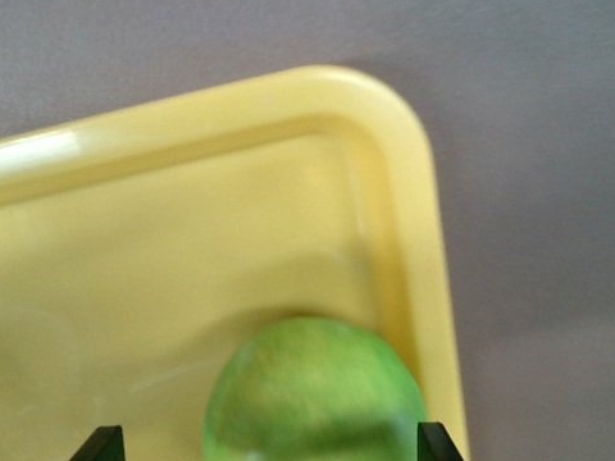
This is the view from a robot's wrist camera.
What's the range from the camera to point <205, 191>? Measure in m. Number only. 0.186
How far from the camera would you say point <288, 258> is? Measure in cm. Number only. 19.5
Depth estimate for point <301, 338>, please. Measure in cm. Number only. 17.4
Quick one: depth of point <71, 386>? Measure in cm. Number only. 20.9
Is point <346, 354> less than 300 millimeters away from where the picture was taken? Yes
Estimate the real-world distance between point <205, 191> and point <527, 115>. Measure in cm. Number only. 12.4
